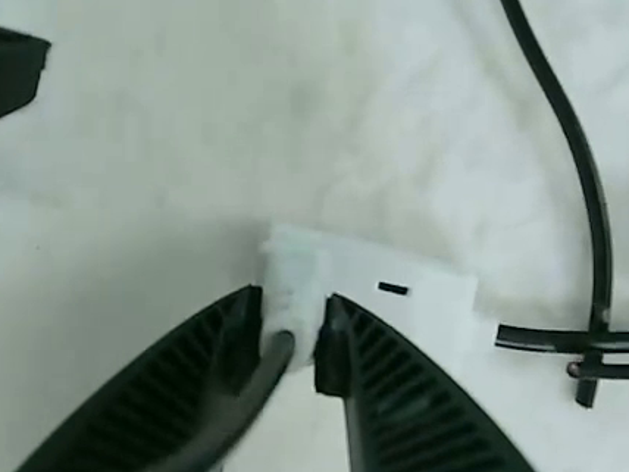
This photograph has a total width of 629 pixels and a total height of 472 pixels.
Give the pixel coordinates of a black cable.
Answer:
[570,130]

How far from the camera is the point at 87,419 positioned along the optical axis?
96 mm

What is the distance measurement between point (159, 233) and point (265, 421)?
0.170 ft

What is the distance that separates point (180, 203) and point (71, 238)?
28 millimetres

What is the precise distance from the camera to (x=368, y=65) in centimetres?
15.7

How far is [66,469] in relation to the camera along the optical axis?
8.8 centimetres

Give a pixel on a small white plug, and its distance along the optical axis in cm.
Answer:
(368,280), 15.7 cm

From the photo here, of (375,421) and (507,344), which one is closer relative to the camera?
(375,421)

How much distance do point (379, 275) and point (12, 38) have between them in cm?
9.1

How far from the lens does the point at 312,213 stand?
15.9cm

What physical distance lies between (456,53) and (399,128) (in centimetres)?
2.2

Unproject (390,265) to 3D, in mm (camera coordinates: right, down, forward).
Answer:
(18, 7, 157)

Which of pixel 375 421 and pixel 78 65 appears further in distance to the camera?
pixel 78 65

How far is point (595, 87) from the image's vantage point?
6.09 inches

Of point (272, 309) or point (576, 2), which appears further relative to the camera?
point (576, 2)

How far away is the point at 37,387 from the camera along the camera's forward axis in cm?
16.3

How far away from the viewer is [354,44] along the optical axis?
0.517ft

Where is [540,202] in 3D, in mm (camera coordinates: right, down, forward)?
(53, -8, 156)

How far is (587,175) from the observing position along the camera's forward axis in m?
0.151
